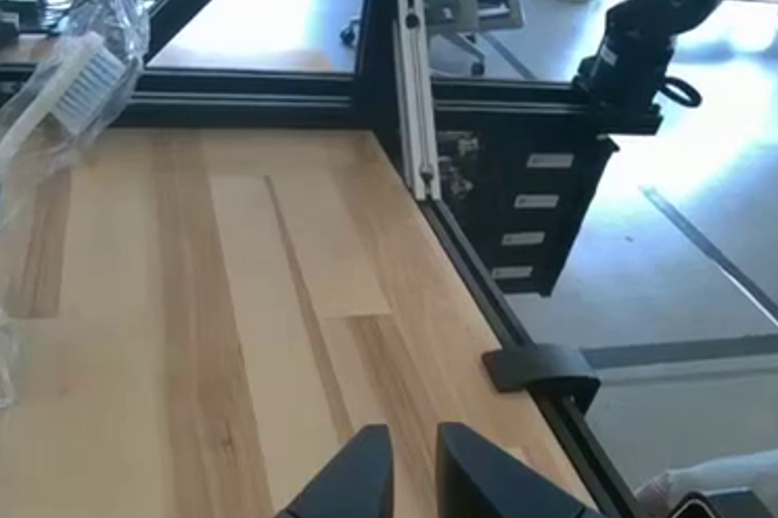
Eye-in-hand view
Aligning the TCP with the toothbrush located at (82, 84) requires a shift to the left.
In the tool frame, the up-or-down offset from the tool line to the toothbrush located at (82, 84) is 5cm up.
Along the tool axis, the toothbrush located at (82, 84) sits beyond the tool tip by 13cm.
